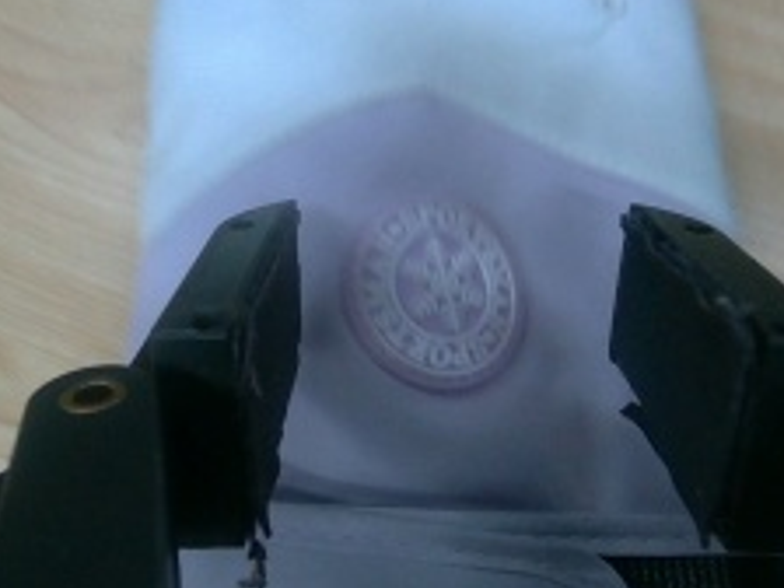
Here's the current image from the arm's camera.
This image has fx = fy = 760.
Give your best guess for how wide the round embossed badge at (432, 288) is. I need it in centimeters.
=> Just about 2.2 cm.
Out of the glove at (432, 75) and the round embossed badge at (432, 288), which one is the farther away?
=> The more distant is the glove.
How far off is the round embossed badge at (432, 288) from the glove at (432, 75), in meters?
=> Somewhere around 0.041 m.
